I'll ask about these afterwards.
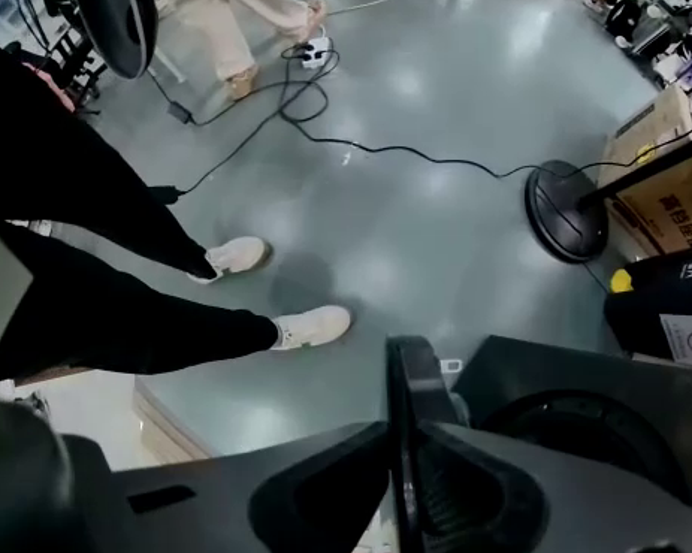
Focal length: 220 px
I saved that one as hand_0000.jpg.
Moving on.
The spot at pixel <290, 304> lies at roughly seventy-two centimetres from the camera.
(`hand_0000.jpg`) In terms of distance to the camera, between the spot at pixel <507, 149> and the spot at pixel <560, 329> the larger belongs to the spot at pixel <507, 149>.
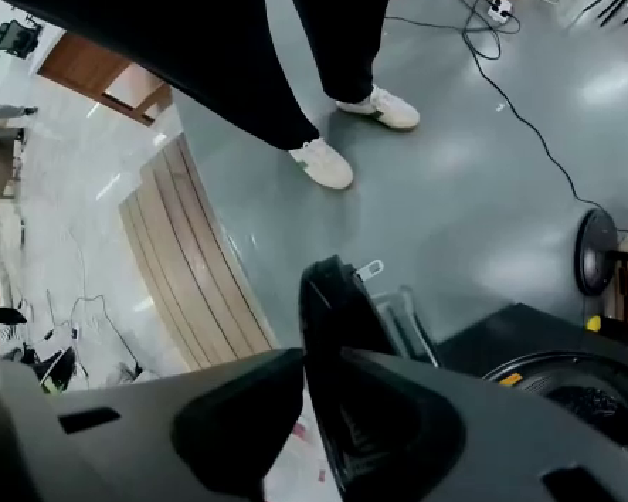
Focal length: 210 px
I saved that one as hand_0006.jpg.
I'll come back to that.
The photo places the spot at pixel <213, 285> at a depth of eighty-five centimetres.
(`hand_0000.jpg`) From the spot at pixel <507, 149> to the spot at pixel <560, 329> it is seventy-two centimetres.
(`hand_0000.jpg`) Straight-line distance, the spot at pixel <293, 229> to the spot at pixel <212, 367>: fifty-four centimetres.
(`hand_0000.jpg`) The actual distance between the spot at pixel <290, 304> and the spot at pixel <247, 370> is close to twenty-seven centimetres.
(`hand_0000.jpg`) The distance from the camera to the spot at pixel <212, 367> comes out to seventy-three centimetres.
